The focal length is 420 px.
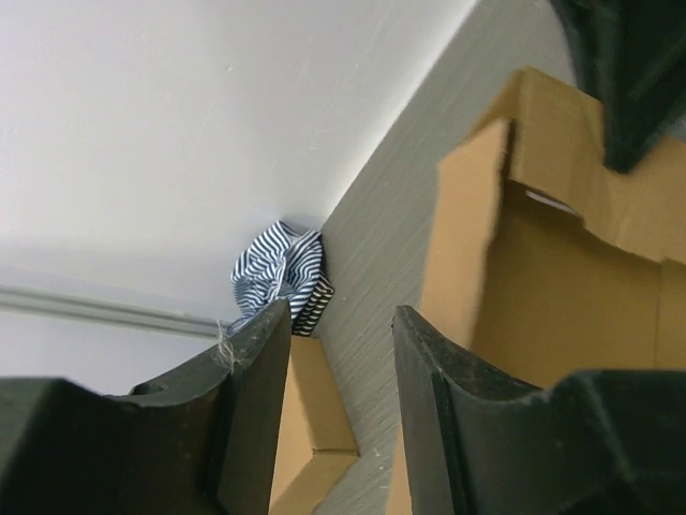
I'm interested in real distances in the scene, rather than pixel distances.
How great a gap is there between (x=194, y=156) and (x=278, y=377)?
0.543 m

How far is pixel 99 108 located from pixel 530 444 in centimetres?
61.8

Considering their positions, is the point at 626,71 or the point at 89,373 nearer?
the point at 626,71

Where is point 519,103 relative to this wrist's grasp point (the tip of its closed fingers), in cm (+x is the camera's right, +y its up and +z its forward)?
(8.6, 9.1, 4.9)

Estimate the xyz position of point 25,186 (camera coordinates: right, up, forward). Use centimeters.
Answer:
(-43.7, 10.1, 56.9)

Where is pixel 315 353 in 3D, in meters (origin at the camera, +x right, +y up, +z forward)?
(-0.041, -0.135, 0.606)

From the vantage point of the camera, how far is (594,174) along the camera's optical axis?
20.8cm

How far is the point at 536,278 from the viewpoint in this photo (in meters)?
0.230

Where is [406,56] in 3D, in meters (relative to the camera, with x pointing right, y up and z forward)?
(0.086, 0.278, 0.571)

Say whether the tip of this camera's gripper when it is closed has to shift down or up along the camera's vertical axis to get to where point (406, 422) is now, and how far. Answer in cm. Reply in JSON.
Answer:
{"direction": "down", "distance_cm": 2.9}

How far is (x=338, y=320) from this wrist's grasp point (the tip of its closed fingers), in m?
0.466

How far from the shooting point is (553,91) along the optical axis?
199mm

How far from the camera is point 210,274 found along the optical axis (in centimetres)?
76.3

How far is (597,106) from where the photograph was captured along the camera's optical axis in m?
0.207

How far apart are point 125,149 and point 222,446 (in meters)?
0.596

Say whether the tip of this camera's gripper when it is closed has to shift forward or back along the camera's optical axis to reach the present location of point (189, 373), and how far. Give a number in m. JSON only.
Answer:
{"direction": "back", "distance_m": 0.066}

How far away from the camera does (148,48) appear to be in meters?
0.493

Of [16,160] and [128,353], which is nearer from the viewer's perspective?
[16,160]

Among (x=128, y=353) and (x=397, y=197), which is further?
(x=128, y=353)

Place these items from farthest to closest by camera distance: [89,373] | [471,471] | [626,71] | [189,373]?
[89,373] > [626,71] > [189,373] > [471,471]

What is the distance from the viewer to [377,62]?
568 mm

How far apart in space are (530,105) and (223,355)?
0.581 feet

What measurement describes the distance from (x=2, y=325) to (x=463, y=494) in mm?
804

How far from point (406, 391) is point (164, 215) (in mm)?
624

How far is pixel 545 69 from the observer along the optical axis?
1.339ft

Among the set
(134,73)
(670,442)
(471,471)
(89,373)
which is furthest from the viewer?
(89,373)

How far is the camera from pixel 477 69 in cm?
48.8
